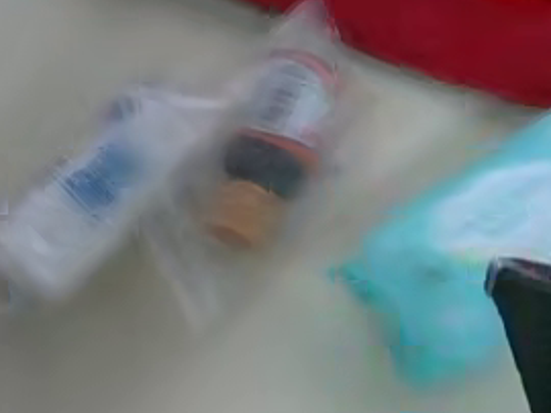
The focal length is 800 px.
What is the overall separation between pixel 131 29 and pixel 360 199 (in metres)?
0.095

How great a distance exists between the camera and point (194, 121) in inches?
9.07

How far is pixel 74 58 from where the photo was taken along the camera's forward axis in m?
0.257

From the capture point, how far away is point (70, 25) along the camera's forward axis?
0.263 meters

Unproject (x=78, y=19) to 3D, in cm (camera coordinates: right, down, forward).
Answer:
(-6.7, -6.4, 26.5)

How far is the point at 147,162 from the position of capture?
222 millimetres

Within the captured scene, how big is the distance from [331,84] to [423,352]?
0.089 m

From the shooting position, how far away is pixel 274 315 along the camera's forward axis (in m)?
0.217

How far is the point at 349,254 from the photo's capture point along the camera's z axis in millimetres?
225

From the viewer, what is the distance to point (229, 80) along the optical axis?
250 mm

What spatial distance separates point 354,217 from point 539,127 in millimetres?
52

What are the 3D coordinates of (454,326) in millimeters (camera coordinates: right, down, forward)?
(40, 27, 190)

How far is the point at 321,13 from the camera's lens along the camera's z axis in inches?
9.94

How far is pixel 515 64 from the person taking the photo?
23.9 centimetres

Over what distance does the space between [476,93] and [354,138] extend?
0.038m

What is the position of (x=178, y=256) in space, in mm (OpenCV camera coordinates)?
(-28, 14, 226)

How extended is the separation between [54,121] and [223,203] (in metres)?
0.064

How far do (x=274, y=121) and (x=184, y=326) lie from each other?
6.3 cm
